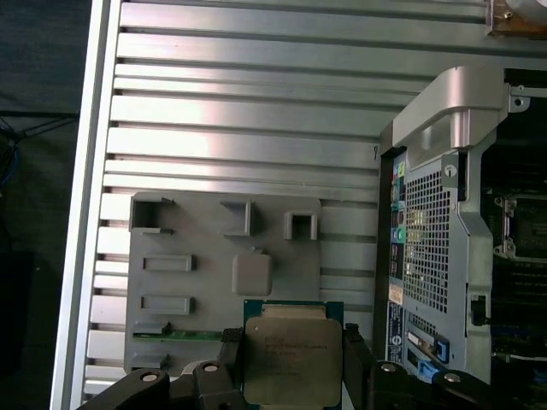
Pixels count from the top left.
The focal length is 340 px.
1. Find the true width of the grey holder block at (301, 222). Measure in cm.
3.4cm
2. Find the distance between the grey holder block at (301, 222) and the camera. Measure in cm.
38.2cm
